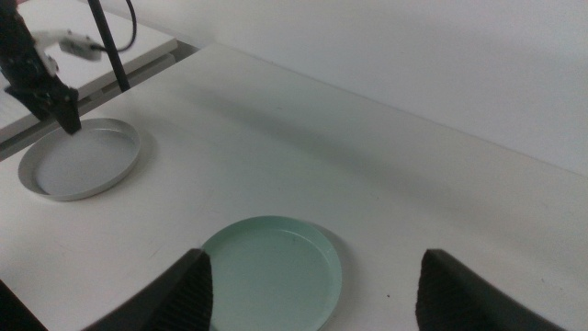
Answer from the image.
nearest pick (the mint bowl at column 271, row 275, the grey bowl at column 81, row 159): the mint bowl
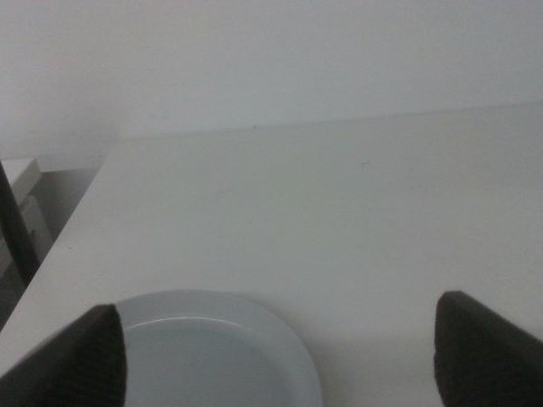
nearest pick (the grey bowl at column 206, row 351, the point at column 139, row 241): the grey bowl at column 206, row 351
